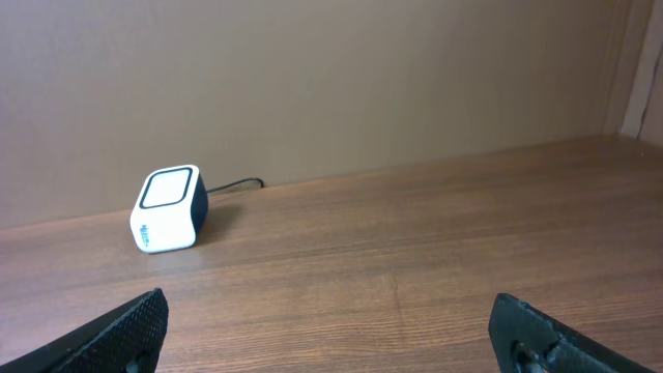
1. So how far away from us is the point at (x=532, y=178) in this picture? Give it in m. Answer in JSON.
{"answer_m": 0.498}
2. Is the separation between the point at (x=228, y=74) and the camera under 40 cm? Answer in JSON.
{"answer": false}
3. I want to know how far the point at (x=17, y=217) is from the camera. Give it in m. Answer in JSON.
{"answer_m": 0.654}
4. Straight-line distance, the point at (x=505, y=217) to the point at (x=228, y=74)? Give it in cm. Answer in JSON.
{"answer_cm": 46.1}
